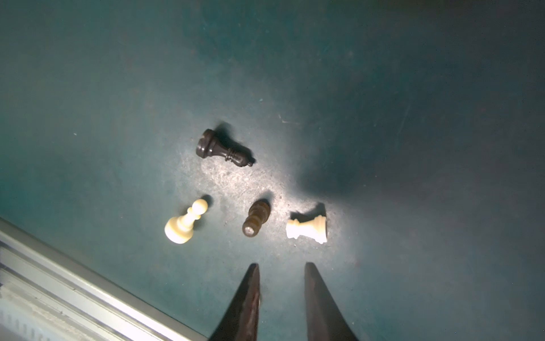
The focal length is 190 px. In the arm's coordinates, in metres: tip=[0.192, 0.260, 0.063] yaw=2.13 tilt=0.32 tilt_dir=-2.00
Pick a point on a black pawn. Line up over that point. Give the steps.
Black pawn: at (260, 210)
Where the gripper would land: (288, 229)
Error right in the picture ≈ -0.021 m
Error up in the picture ≈ 0.011 m
Picture right, in the arm's axes = (cos(yaw), sin(yaw)) = (cos(2.13), sin(2.13)) = (-0.531, 0.848)
Picture up, in the arm's axes = (-sin(yaw), cos(yaw)) = (-0.848, -0.531)
Move = error right · picture right + error up · picture up = -0.021 · (-0.531, 0.848) + 0.011 · (-0.848, -0.531) = (0.002, -0.024) m
New position = tip + move = (0.192, 0.260) + (0.002, -0.024) = (0.194, 0.236) m
Distance to move = √(0.002² + (-0.024)²) = 0.024 m
Lined up already (within 0.02 m)? 0.024 ≥ 0.02, so no
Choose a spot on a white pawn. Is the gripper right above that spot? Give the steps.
White pawn: at (178, 228)
Where the gripper would land: (288, 229)
Error right in the picture ≈ -0.084 m
Error up in the picture ≈ -0.004 m
Picture right, in the arm's axes = (cos(yaw), sin(yaw)) = (cos(2.13), sin(2.13)) = (-0.531, 0.848)
Picture up, in the arm's axes = (-sin(yaw), cos(yaw)) = (-0.848, -0.531)
Move = error right · picture right + error up · picture up = -0.084 · (-0.531, 0.848) + (-0.004) · (-0.848, -0.531) = (0.048, -0.069) m
New position = tip + move = (0.192, 0.260) + (0.048, -0.069) = (0.240, 0.191) m
Distance to move = √(0.048² + (-0.069)²) = 0.084 m
Lined up (within 0.02 m)? 0.084 ≥ 0.02, so no
